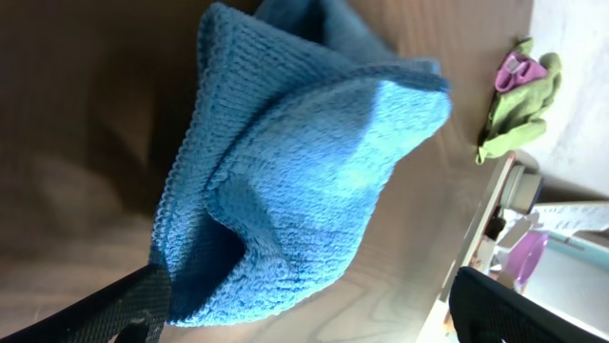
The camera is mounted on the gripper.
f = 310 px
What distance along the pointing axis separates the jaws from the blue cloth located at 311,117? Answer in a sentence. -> To be level with the blue cloth located at 311,117, the gripper must still advance 1.5 inches.
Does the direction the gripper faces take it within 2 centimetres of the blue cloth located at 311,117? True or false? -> False.
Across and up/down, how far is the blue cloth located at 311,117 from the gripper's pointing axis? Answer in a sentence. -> Aligning the claw with the blue cloth located at 311,117 in the gripper's frame takes 0.1 inches to the right and 1.6 inches up.
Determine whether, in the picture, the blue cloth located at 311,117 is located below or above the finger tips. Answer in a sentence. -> In the picture, the blue cloth located at 311,117 is above the finger tips.
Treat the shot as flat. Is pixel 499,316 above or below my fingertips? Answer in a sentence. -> Pixel 499,316 appears below the fingertips in the shot.
